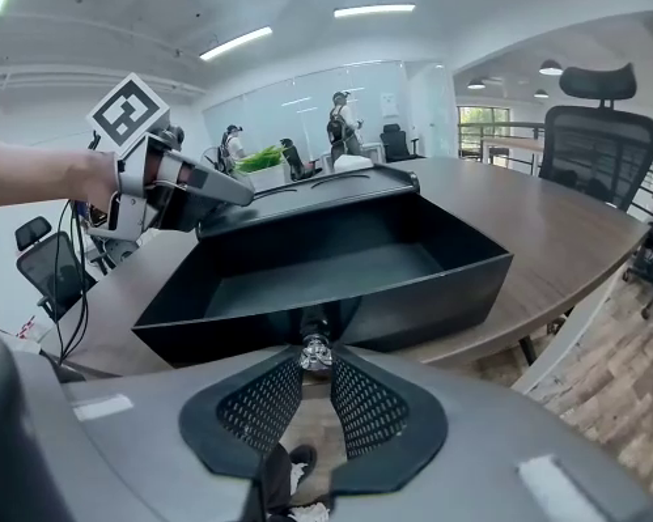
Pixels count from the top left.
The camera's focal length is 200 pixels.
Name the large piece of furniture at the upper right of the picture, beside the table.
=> It is a black office chair with a headrest.
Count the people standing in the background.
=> There are two people standing in the background.
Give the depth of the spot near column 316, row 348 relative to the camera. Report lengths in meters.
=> 0.10
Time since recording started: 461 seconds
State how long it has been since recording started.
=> 461 seconds
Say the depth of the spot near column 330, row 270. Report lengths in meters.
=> 0.21
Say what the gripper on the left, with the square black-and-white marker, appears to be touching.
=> It appears to be touching the raised lid of the black box.
